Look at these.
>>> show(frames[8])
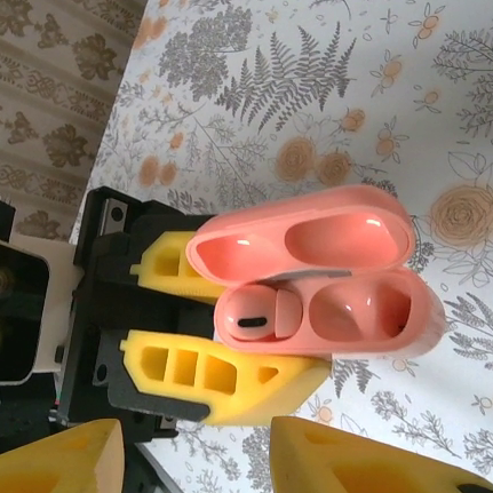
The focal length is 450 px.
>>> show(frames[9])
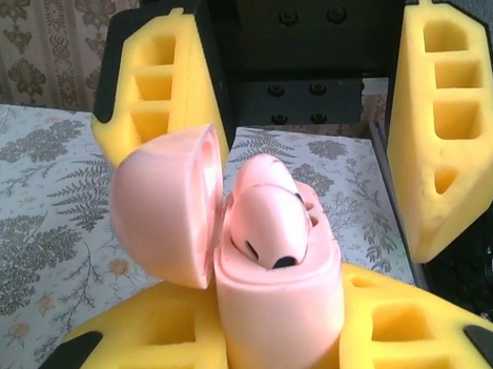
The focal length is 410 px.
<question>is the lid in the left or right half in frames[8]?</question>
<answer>right</answer>
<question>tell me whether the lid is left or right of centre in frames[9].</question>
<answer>left</answer>
